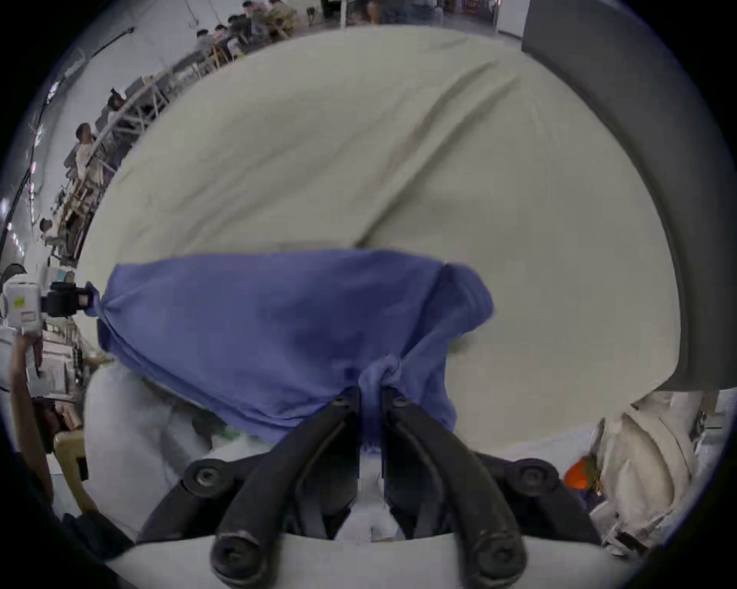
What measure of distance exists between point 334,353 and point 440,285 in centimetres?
8.7

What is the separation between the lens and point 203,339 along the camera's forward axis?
0.539ft

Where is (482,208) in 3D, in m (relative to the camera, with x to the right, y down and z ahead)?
(0.112, -0.085, 0.185)

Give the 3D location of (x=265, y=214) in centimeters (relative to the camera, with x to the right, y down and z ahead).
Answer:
(-11.2, -8.8, 21.1)

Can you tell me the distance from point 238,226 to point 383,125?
219mm

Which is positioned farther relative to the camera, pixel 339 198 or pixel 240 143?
pixel 240 143

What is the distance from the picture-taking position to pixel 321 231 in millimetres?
198

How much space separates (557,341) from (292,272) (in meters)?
0.233

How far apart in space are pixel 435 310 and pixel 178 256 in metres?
0.316

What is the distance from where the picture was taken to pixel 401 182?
0.200m

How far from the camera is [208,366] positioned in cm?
16.1

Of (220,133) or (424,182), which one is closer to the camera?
(424,182)

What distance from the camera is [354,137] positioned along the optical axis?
0.739 ft

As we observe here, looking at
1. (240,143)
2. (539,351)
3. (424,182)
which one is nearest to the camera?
(539,351)

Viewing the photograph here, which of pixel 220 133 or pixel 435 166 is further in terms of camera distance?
pixel 220 133

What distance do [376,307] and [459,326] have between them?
6.9 centimetres

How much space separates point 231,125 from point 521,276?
1.722ft

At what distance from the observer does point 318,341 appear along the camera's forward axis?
12.3cm

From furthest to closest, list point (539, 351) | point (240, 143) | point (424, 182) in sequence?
point (240, 143)
point (424, 182)
point (539, 351)

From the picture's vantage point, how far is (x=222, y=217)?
0.720 feet

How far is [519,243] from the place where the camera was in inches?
6.82

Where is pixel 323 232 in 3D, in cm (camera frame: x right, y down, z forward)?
(-4.2, -5.9, 19.7)

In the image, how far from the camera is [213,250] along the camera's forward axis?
8.26 inches
